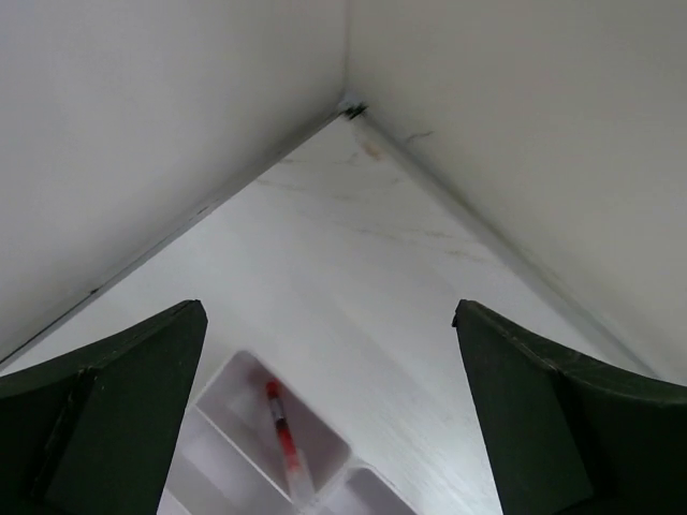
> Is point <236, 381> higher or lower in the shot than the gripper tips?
lower
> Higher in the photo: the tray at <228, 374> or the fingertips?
the fingertips
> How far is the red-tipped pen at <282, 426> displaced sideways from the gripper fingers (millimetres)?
39 millimetres left
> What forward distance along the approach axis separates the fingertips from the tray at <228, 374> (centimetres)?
3.5 centimetres
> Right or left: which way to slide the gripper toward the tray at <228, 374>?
left
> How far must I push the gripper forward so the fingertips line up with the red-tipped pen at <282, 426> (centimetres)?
1.6 centimetres
